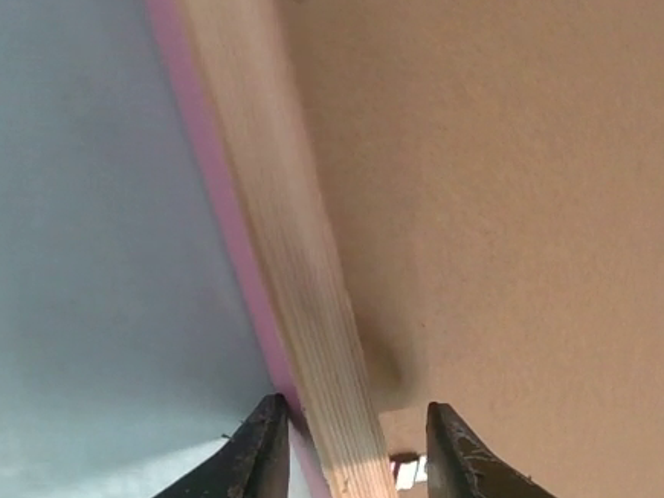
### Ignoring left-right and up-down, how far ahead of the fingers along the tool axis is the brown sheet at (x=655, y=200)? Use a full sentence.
The forward offset of the brown sheet at (x=655, y=200) from the gripper's fingertips along the tool axis is 6.7 cm.

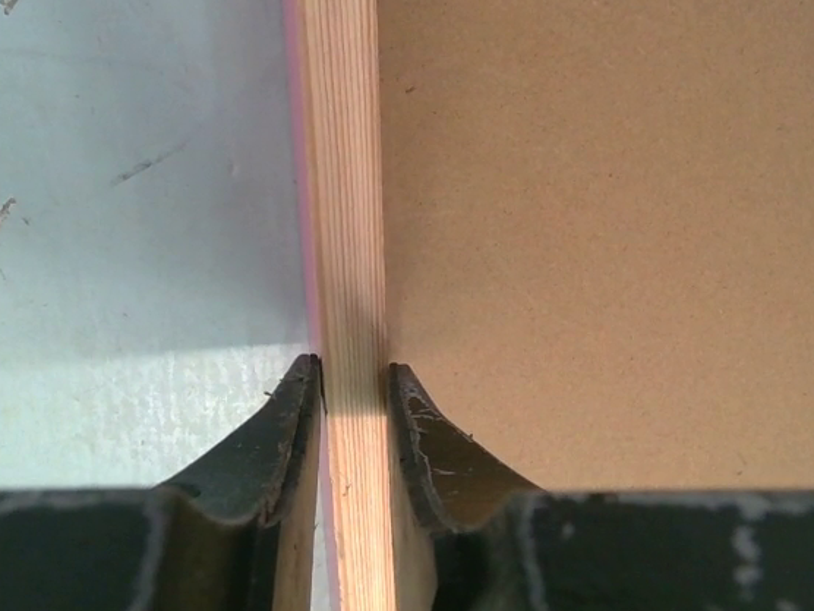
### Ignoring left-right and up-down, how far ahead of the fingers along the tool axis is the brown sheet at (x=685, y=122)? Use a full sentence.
The forward offset of the brown sheet at (x=685, y=122) from the gripper's fingertips along the tool axis is 5.3 cm.

